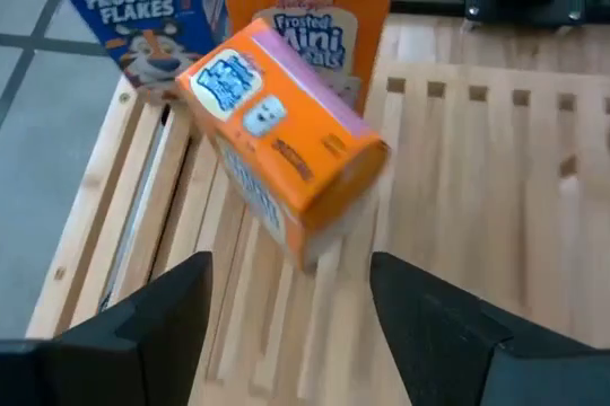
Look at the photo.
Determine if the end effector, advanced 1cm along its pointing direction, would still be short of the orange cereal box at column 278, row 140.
yes
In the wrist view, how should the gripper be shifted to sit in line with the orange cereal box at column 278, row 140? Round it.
left: 1cm, up: 4cm
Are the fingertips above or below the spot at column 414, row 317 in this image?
above
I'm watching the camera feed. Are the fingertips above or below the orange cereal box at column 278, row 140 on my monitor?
below
